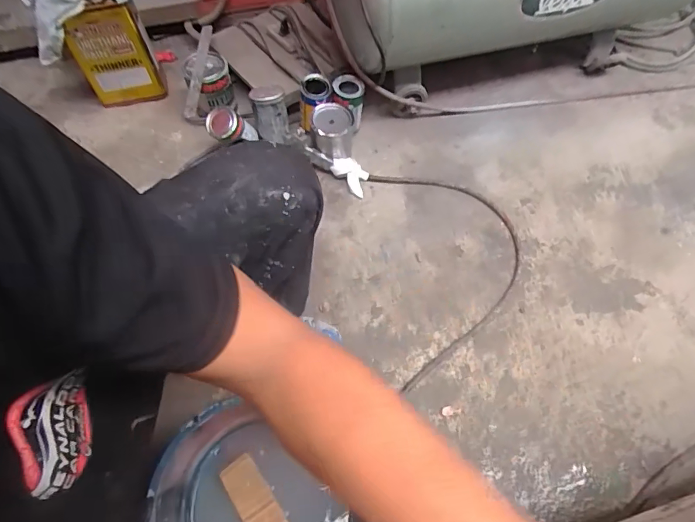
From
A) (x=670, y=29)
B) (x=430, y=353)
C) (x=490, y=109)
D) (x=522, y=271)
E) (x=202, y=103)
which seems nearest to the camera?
(x=430, y=353)

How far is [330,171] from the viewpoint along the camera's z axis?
39.47 inches

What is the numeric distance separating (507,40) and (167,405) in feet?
3.46

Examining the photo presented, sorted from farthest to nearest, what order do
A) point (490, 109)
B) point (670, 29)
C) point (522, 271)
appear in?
point (670, 29) > point (490, 109) > point (522, 271)

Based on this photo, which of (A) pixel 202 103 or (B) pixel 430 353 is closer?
(B) pixel 430 353

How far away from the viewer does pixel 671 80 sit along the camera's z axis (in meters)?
1.23

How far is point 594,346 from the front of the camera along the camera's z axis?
87.3 cm

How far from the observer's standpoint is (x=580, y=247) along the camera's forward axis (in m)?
0.98

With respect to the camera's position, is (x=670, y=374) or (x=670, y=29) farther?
(x=670, y=29)

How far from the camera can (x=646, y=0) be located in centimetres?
103.5

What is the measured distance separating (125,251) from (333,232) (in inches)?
28.69

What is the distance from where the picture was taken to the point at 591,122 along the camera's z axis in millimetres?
1173

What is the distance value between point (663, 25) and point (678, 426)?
1171 mm

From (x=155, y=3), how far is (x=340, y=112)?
64.5cm

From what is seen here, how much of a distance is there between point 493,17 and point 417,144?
0.30 meters

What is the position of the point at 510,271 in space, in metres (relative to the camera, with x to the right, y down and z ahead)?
(0.345, 0.023, 0.942)

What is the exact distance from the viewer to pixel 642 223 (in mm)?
1015

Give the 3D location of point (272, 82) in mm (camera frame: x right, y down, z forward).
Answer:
(-179, -425, 1058)

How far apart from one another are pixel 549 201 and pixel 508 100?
318 millimetres

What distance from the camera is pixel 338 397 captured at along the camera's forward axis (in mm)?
275

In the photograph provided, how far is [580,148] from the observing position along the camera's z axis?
3.716 ft

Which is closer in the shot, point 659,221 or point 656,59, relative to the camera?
point 659,221

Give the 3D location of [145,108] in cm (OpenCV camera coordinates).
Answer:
(-49.1, -37.0, 107.9)
